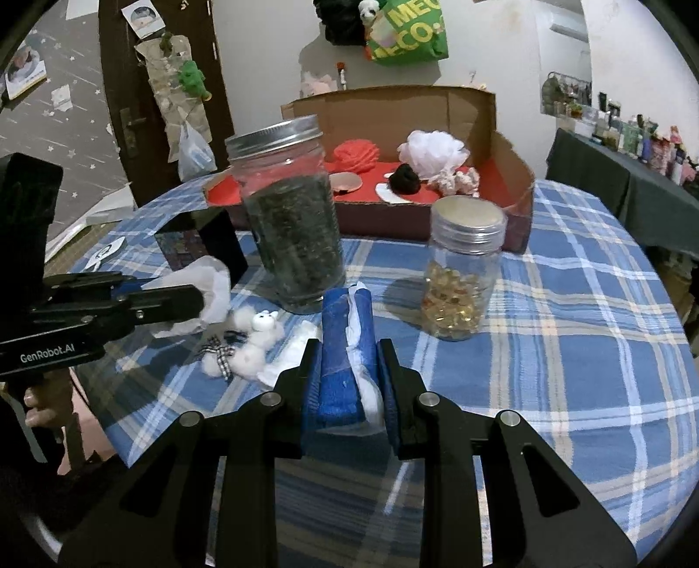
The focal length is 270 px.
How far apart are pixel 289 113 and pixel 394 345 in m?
0.46

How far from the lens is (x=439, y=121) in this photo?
0.37 metres

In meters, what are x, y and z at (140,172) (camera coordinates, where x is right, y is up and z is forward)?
(-0.996, 0.511, 0.937)

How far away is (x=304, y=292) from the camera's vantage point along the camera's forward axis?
0.593 ft

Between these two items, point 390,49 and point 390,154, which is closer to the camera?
point 390,154

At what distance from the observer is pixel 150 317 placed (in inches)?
4.42

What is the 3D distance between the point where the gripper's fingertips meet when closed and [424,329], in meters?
0.06

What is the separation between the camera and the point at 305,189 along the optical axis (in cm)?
14.3

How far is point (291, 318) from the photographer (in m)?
0.19

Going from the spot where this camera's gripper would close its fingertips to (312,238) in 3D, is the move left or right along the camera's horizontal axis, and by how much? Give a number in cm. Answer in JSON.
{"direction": "left", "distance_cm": 2.2}

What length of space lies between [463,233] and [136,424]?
9.14 inches

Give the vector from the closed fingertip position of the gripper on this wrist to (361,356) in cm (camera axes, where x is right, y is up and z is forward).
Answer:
(0.5, 0.4, -2.1)

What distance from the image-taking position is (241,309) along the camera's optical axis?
0.605ft

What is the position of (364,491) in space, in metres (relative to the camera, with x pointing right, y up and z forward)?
(0.008, -0.097, 0.095)

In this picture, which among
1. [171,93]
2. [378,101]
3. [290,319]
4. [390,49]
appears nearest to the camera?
[290,319]

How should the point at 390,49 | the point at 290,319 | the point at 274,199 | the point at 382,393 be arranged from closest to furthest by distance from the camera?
1. the point at 382,393
2. the point at 274,199
3. the point at 290,319
4. the point at 390,49

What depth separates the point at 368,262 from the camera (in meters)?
0.23

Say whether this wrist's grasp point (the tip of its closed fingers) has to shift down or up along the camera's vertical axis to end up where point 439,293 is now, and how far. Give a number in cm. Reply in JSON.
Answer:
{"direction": "up", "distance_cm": 2.8}

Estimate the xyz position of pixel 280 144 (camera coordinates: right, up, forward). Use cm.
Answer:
(-3.3, 6.7, 12.0)

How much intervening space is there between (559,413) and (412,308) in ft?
0.40

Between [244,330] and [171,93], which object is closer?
[244,330]

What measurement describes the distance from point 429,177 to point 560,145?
1060mm

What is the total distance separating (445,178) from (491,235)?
221 mm

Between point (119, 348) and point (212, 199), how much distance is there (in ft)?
0.68

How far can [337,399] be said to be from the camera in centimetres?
9.6

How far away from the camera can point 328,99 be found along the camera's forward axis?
0.40 meters

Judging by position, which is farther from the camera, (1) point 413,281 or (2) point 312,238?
(1) point 413,281
